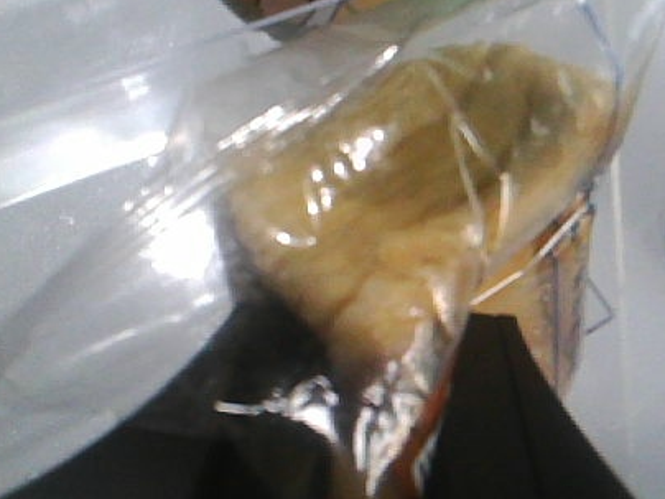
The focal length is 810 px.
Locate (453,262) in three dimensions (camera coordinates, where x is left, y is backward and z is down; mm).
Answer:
(-17, -114, 2)

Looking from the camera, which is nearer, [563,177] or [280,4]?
[563,177]

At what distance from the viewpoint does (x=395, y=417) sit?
0.310 feet

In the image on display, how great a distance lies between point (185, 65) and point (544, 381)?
0.361 metres

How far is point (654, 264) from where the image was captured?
41.8 centimetres

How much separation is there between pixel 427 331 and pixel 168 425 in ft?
0.109

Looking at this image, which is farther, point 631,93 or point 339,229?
point 631,93

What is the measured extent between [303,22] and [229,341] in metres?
0.095

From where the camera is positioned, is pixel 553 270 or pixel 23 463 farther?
pixel 23 463

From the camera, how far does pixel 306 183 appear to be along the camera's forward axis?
12.3cm

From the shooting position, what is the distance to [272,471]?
0.288ft

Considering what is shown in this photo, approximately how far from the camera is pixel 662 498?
1.201ft

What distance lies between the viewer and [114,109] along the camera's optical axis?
1.338 ft

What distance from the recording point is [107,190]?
1.271 ft

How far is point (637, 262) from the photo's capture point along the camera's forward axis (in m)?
0.417

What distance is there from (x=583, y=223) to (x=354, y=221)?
0.171 ft

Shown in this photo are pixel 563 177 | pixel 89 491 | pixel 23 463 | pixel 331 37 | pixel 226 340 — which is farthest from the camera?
pixel 23 463

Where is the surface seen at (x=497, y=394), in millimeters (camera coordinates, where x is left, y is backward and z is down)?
(-20, -96, 17)

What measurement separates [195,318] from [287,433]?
0.734ft

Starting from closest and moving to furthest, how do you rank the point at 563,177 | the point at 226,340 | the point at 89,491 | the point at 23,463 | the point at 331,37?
1. the point at 89,491
2. the point at 226,340
3. the point at 563,177
4. the point at 331,37
5. the point at 23,463

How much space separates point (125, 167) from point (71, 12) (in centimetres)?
10.1

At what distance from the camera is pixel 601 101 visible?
0.466ft

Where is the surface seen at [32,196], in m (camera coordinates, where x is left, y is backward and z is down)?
(0.138, -0.381, -0.025)
